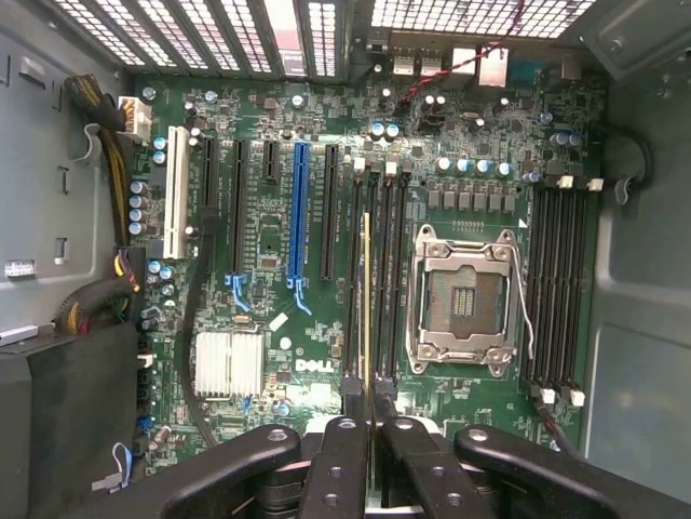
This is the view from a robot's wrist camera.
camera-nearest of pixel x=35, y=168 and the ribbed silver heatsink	pixel x=35, y=168
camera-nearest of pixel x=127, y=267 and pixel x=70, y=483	pixel x=70, y=483
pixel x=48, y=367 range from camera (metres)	0.187
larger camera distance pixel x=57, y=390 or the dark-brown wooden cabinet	not in frame
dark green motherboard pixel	x=271, y=227
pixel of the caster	not in frame
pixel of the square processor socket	x=459, y=285
